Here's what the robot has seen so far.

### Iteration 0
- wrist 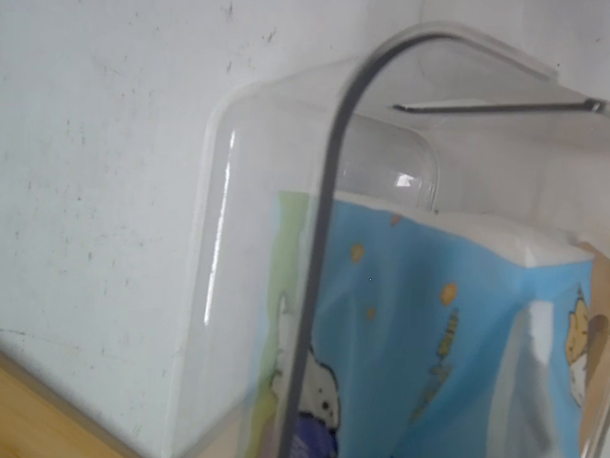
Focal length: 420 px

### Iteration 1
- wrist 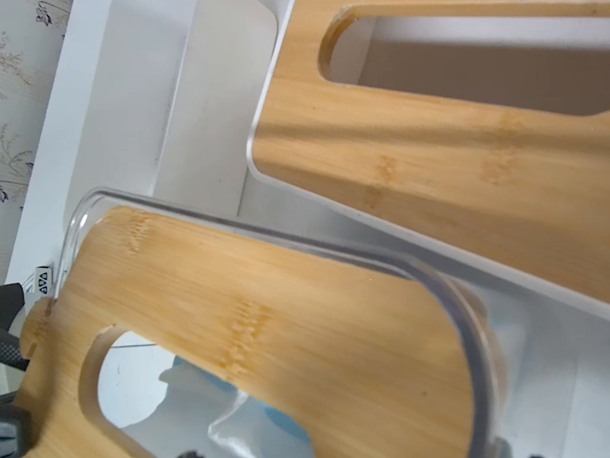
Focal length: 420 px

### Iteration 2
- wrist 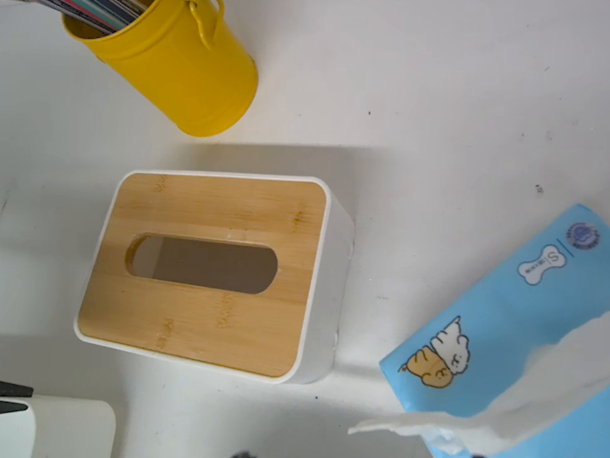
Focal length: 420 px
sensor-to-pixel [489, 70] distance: 308 mm.
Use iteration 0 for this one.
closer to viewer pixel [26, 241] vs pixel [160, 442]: Pixel [26, 241].
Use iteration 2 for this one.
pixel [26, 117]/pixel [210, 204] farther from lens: Pixel [26, 117].
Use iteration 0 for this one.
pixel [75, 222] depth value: 156 mm.
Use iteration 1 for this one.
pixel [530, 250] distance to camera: 109 mm.
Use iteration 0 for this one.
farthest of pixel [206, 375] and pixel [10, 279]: Pixel [206, 375].
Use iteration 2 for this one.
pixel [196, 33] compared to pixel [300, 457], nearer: Pixel [300, 457].
